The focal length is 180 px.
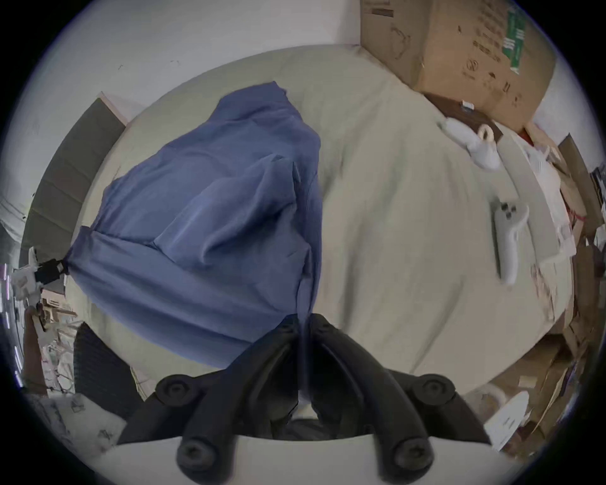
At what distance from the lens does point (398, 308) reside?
156 millimetres

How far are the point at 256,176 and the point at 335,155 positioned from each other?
0.116m

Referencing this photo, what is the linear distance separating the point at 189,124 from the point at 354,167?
16.02 inches

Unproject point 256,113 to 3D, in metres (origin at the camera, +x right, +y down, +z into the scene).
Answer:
(-0.069, -0.193, 0.216)

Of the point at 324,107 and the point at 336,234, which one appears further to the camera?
the point at 324,107

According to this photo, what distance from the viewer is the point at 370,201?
0.637ft

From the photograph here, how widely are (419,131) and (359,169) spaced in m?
0.160

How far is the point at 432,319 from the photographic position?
0.480 feet

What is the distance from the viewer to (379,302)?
0.530ft

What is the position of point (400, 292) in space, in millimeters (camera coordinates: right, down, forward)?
(100, 51, 161)

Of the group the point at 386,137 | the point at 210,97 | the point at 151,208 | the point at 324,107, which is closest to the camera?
the point at 151,208

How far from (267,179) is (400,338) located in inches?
8.20

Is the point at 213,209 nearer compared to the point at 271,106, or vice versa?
the point at 213,209

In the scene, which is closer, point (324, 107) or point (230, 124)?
point (230, 124)

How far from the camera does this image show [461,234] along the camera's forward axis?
16.7 centimetres

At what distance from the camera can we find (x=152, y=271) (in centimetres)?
17.0

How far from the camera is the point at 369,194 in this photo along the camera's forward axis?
0.197m

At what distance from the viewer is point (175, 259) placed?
0.171 metres

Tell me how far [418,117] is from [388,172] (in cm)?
18.2

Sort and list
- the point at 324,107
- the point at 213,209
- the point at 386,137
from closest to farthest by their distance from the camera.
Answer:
the point at 213,209
the point at 386,137
the point at 324,107

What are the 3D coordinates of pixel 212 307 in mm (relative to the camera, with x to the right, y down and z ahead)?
(-89, 63, 154)

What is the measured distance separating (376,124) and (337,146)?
0.307 feet

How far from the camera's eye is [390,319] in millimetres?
154
